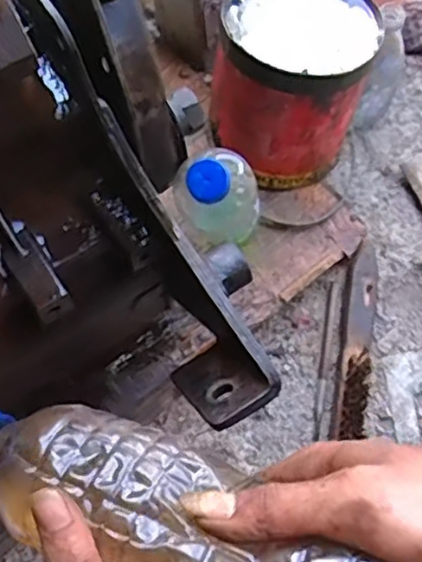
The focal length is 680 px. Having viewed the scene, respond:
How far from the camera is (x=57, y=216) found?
0.444m

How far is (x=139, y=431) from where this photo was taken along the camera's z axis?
0.294 m

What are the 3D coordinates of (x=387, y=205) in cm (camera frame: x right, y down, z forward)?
(19.2, -8.1, 74.3)

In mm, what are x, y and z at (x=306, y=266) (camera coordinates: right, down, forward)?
(98, -14, 696)

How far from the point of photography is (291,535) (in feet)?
0.788

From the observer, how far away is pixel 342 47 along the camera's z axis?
24.52 inches

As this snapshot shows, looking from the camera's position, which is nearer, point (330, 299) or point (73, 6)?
point (73, 6)

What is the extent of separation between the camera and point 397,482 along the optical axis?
237 millimetres

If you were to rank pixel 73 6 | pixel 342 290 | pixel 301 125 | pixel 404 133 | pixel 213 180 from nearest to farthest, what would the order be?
pixel 73 6 < pixel 213 180 < pixel 301 125 < pixel 342 290 < pixel 404 133

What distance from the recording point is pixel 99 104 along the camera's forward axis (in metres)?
0.406

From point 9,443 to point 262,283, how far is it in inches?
16.52

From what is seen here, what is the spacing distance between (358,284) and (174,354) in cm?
20.4

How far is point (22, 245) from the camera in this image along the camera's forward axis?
1.426ft

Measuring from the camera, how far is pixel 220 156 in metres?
0.511

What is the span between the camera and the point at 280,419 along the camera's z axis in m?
0.666

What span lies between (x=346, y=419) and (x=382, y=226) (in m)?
0.220

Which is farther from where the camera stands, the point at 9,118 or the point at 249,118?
the point at 249,118

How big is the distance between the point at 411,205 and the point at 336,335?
169 millimetres

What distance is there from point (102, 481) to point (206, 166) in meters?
0.274

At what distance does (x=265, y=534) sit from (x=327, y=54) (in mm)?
480

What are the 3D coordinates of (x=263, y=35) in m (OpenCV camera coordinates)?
(0.046, -0.217, 0.618)

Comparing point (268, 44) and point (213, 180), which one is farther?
point (268, 44)

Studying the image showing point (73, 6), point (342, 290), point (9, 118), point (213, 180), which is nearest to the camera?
point (9, 118)
